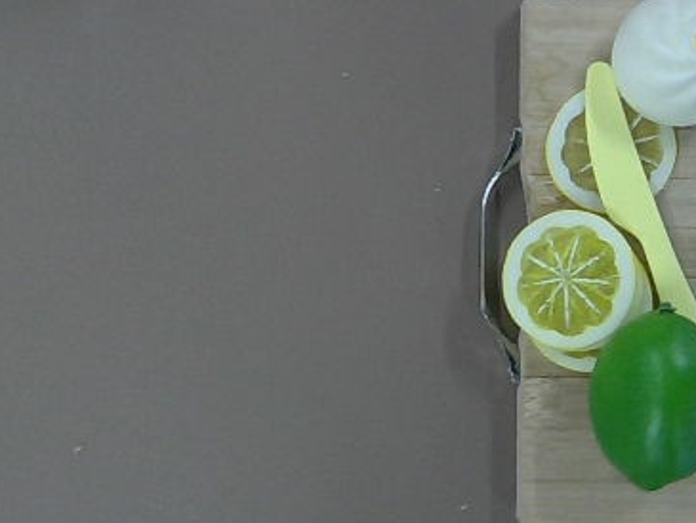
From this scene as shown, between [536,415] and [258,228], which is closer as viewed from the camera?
[536,415]

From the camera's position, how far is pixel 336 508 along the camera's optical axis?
1.374 ft

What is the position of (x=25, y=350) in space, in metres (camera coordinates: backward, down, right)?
(-0.431, 0.040, -0.148)

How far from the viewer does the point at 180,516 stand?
1.389 feet

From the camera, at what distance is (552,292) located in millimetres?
383

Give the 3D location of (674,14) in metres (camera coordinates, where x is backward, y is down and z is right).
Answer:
(-0.365, -0.106, 0.140)

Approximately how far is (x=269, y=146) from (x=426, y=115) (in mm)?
76

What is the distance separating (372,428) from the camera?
16.49 inches

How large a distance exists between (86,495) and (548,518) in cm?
21.0

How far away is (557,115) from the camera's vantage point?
39.8cm

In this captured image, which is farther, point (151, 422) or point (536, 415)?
point (151, 422)

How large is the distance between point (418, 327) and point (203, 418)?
108mm

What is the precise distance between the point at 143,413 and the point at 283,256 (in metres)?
0.095

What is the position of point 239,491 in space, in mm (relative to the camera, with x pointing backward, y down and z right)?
(-422, 105, -49)

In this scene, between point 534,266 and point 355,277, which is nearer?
point 534,266

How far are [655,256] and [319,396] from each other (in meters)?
0.166

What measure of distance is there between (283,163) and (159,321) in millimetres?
93

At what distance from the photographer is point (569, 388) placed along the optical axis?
398 mm

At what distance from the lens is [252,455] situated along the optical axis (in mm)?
422

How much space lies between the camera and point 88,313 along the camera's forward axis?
429 millimetres

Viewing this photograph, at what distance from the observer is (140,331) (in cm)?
42.7
